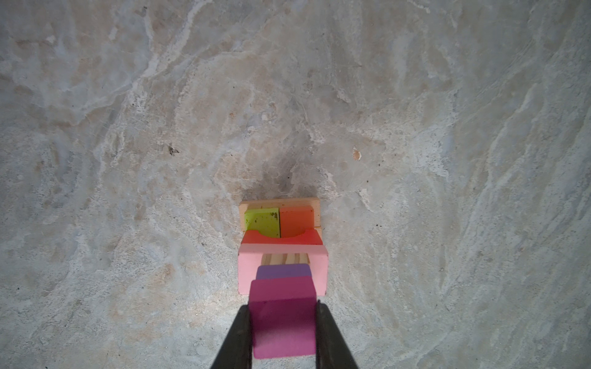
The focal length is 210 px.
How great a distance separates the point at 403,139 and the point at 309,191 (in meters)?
0.101

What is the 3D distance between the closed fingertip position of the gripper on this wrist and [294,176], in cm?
12.9

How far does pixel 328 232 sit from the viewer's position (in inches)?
8.36

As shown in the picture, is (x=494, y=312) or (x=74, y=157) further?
(x=494, y=312)

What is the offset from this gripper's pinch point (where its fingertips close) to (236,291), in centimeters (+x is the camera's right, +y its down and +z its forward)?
(-5.1, 4.1, 12.7)

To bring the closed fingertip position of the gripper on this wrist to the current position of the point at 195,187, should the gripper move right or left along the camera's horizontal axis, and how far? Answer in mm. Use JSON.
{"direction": "left", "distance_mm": 86}

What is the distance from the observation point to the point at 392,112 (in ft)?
0.636

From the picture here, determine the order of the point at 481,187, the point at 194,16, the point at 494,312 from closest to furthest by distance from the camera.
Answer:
the point at 194,16 < the point at 481,187 < the point at 494,312

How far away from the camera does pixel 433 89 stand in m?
0.191

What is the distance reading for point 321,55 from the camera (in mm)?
185

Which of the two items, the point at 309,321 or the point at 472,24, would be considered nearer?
the point at 309,321

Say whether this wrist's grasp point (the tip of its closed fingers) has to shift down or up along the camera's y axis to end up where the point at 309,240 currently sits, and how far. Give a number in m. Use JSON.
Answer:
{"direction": "up", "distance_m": 0.021}

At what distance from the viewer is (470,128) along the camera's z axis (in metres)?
0.197

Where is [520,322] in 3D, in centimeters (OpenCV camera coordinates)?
(26.5, 12.9, 23.3)

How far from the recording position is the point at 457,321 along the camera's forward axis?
0.232 m

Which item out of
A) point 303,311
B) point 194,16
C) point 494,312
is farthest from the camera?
point 494,312

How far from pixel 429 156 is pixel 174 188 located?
25.0 cm

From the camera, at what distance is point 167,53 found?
7.22 inches

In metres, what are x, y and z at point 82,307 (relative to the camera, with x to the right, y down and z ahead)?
(-0.218, 0.108, 0.222)

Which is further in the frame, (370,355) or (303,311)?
(370,355)

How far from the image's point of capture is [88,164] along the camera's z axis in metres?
0.198

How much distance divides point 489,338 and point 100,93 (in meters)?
0.469

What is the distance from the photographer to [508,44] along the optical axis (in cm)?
18.6

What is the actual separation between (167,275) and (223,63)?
0.202 meters

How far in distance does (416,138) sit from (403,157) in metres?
0.021

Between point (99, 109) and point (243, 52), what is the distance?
0.458 feet

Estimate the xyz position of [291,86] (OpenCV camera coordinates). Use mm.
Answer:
(5, -96, 189)
